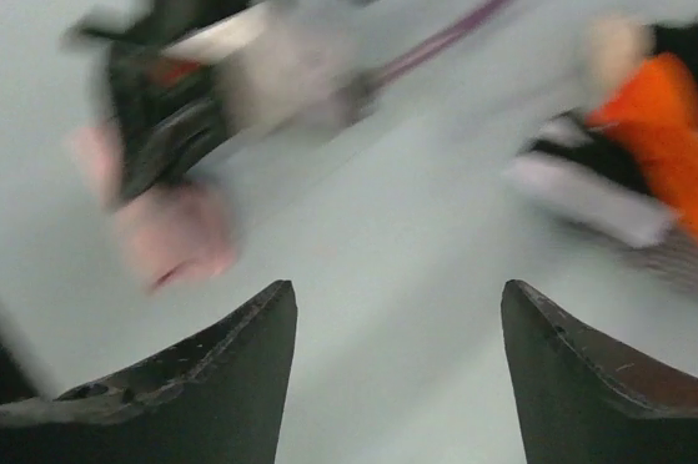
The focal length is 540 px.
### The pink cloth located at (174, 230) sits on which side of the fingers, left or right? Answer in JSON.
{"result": "left"}

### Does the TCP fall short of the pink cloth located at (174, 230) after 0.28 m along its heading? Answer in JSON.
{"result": false}

